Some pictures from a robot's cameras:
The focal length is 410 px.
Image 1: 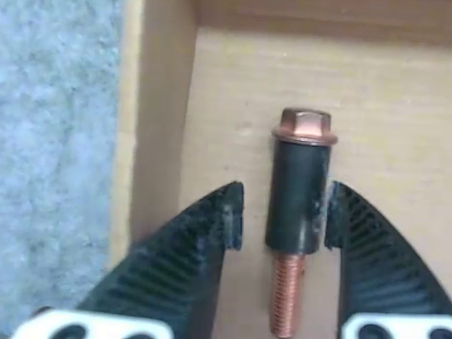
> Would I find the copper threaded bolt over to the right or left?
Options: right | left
right
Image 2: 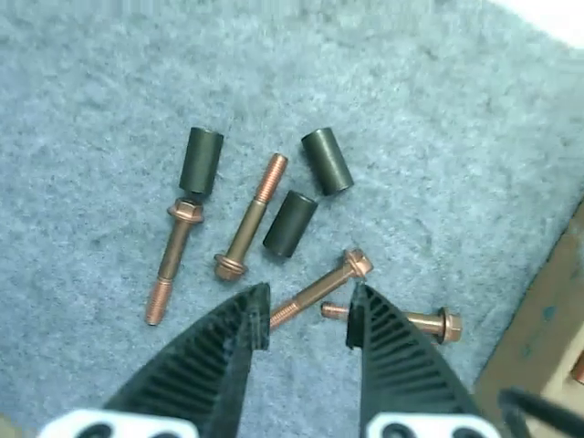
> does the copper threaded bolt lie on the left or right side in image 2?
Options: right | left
left
